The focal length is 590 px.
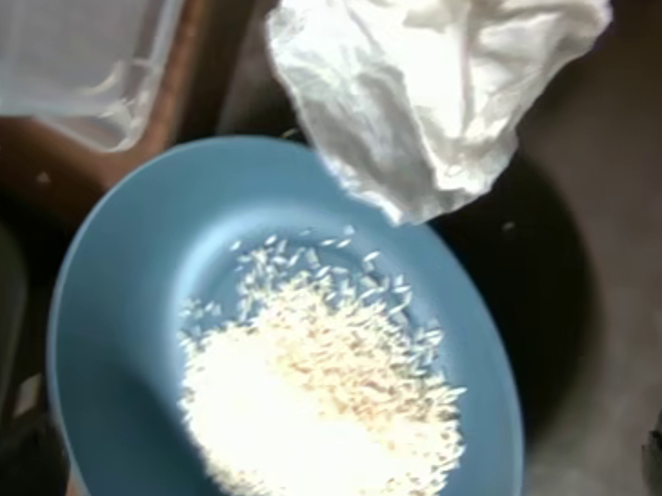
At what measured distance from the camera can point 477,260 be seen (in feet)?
0.733

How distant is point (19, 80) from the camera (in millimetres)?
235

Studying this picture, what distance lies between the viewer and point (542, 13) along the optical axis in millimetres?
162

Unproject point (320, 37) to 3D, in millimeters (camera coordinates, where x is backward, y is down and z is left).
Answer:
(-207, -74, 3)

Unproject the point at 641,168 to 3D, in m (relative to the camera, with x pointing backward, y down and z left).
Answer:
(-0.196, -0.027, -0.105)

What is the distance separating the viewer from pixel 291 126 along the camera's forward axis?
0.251 meters

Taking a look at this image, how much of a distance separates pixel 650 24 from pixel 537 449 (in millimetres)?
156

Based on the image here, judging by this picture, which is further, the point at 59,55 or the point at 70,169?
the point at 70,169

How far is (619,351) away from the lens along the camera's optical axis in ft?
0.677

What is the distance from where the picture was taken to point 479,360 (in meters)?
0.210

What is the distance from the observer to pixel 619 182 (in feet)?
0.653

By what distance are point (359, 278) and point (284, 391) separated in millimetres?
63

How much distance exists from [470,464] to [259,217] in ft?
0.429

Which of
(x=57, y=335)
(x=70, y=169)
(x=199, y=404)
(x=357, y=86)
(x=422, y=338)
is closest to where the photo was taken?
(x=357, y=86)

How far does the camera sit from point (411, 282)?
0.231m

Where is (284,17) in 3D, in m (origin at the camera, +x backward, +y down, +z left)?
(-0.217, -0.085, 0.017)

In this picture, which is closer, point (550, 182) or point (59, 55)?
point (550, 182)

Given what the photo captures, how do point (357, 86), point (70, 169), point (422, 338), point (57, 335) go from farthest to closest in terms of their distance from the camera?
point (70, 169), point (57, 335), point (422, 338), point (357, 86)

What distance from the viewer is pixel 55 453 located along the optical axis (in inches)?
3.71

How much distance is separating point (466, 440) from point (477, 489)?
0.019 meters

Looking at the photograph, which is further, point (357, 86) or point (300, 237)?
point (300, 237)

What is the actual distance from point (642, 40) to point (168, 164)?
0.566 feet

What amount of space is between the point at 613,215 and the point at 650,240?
0.047 ft
